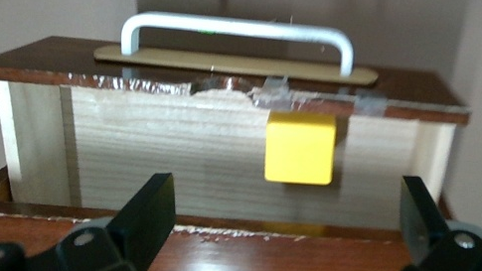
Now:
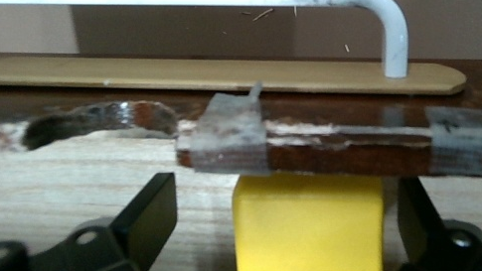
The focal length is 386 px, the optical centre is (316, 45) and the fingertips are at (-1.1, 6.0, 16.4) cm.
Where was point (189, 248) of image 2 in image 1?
[227, 159]
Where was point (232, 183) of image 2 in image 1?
[257, 123]
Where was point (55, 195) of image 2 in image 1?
[153, 124]
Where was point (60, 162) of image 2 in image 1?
[159, 106]
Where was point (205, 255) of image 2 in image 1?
[236, 163]
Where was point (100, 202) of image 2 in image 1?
[179, 130]
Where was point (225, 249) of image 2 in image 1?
[247, 160]
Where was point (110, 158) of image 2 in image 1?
[188, 106]
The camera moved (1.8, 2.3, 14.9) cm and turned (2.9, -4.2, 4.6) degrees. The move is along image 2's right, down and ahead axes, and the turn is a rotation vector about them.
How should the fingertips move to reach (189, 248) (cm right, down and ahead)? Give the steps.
Match in image 1: (227, 159)
Lens distortion: small
Corrected for the turn = (227, 159) rotated by (-2.9, 4.2, -4.6) degrees = (265, 185)
Disparity in x = 265 - 189 = 76 px
Pixels from centre = 265 - 316 = -51 px
Depth = (focal length * move right - pixels from centre * move ahead) / disparity = (386 * 1.8 - (-51) * 14.9) / 76 = (694.8 - (-759.9)) / 76 = 1454.7 / 76 = 19.1 cm
Right of the camera: about -6.4 cm
Down from the camera: about 10.2 cm
From the fingertips = (right, down, depth) - fingertips = (-6.4, 10.2, 19.1) - (-1.1, 6.0, 16.4) = (-5.3, 4.2, 2.7) cm
If I closed now, would that point be between the fingertips? no
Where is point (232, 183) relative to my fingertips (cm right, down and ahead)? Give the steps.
Match in image 1: (257, 123)
Lens distortion: small
Corrected for the turn = (257, 123) rotated by (-2.9, 4.2, -4.6) degrees = (292, 146)
Disparity in x = 292 - 232 = 60 px
Pixels from centre = 292 - 316 = -24 px
Depth = (focal length * move right - pixels from centre * move ahead) / disparity = (386 * 1.8 - (-24) * 14.9) / 60 = (694.8 - (-357.6)) / 60 = 1052.4 / 60 = 17.5 cm
Right of the camera = (x - centre x) * depth / focal length = (232 - 316) * 17.5 / 386 = -3.8 cm
Down from the camera = (y - centre y) * depth / focal length = (183 - 45) * 17.5 / 386 = 6.3 cm
From the fingertips = (right, down, depth) - fingertips = (-3.8, 6.3, 17.5) - (-1.1, 6.0, 16.4) = (-2.7, 0.3, 1.1) cm
If I closed now, would that point be between the fingertips? maybe
